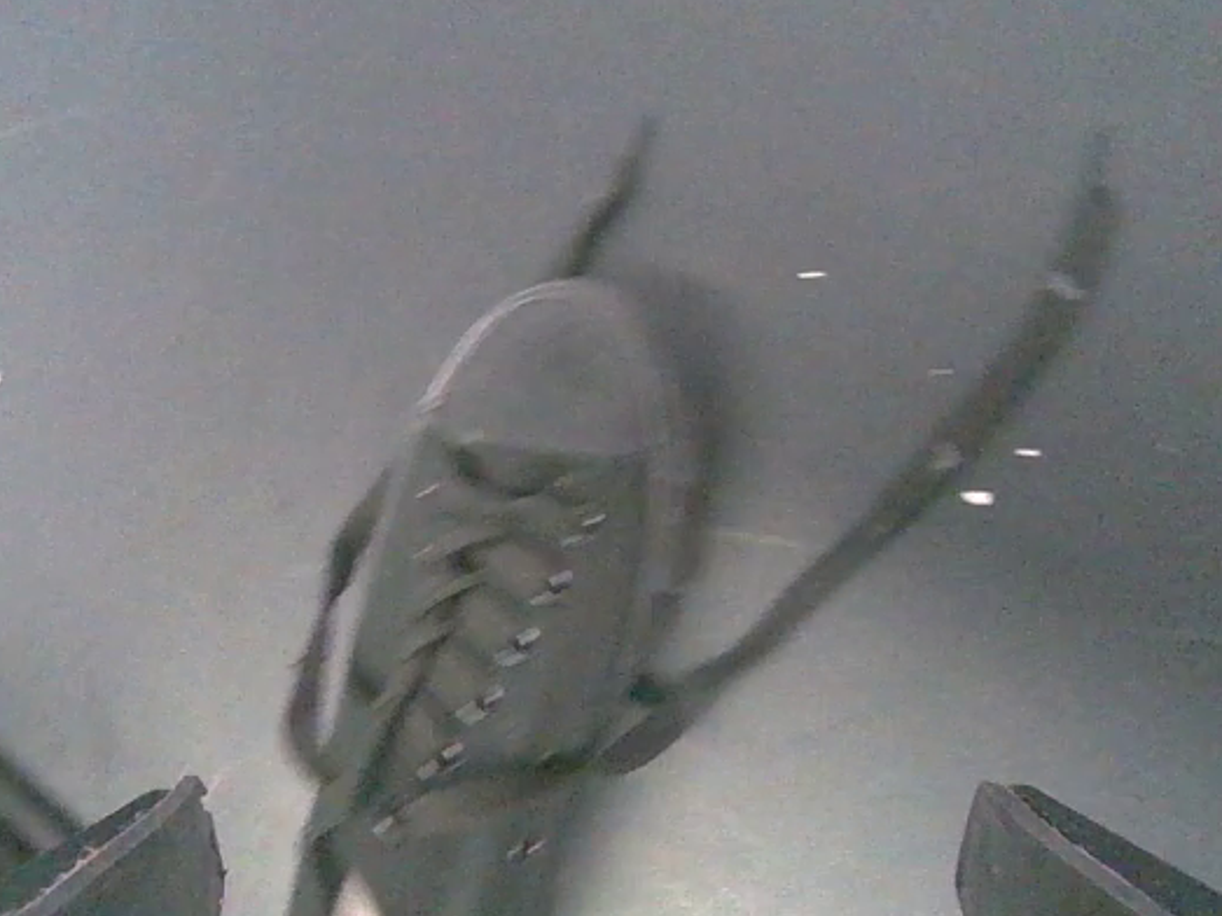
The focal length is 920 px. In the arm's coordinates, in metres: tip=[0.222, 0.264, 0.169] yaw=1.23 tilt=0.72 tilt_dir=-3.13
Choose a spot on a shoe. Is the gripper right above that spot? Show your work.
Shoe: at (517, 543)
Where the gripper would land: (761, 759)
Gap right in the picture ≈ -0.052 m
Gap up in the picture ≈ 0.055 m
Picture right, in the arm's axes = (cos(yaw), sin(yaw)) = (cos(1.23), sin(1.23)) = (0.334, 0.942)
Picture up, in the arm's axes = (-sin(yaw), cos(yaw)) = (-0.942, 0.334)
Move = gap right × picture right + gap up × picture up = -0.052 × (0.334, 0.942) + 0.055 × (-0.942, 0.334) = (-0.069, -0.031) m
Goal = tip + move = (0.222, 0.264) + (-0.069, -0.031) = (0.153, 0.233) m
Length of the move = √((-0.069)² + (-0.031)²) = 0.076 m
Lined up (within 0.02 m)? 0.076 ≥ 0.02, so no
